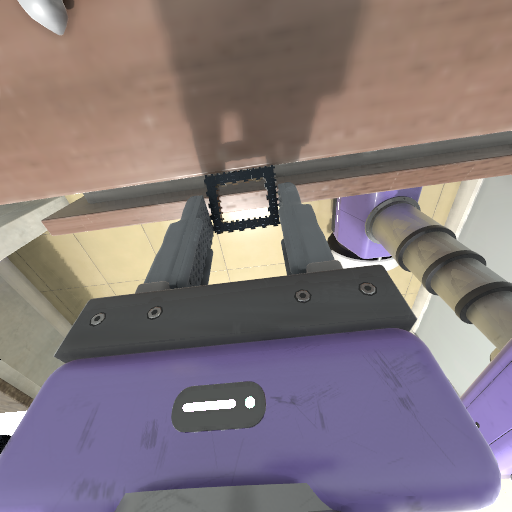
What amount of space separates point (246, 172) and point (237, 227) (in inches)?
1.44

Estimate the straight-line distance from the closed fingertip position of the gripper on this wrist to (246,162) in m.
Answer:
0.039

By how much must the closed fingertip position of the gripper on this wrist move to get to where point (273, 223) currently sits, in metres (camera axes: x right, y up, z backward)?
(0.020, -0.010, -0.002)

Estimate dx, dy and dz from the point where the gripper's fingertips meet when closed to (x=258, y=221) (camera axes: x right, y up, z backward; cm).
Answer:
(1.0, -0.9, -0.3)

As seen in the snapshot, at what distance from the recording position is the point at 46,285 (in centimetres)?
148.1

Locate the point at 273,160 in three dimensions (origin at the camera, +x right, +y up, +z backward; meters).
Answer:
(0.013, 0.070, -0.164)

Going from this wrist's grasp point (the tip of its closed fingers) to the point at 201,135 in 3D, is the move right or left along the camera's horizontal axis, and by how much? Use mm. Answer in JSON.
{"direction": "left", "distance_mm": 29}

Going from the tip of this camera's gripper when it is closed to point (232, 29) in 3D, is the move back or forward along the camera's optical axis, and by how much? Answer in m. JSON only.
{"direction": "back", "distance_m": 0.026}

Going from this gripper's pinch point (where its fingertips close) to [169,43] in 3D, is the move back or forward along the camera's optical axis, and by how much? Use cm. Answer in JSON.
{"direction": "back", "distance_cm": 2.3}

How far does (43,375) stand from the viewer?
4.837ft

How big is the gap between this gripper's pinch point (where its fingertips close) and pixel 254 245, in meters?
1.179

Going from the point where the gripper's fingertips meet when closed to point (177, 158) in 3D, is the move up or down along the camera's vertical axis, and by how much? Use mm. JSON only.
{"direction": "up", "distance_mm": 39}

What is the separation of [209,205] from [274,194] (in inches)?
1.76

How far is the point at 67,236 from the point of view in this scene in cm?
127.2

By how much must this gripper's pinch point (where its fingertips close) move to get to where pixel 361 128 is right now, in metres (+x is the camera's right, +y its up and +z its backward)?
(0.080, 0.055, -0.003)

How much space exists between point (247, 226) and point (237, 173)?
3.5 cm

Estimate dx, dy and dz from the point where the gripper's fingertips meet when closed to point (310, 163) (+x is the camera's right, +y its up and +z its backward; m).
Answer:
(0.061, 0.058, -0.068)

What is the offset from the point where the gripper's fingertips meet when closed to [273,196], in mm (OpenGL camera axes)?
(20, 8, 1)

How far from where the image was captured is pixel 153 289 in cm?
8.4

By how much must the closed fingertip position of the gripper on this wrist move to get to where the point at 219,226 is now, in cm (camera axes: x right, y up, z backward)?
(-1.7, -1.2, -0.4)
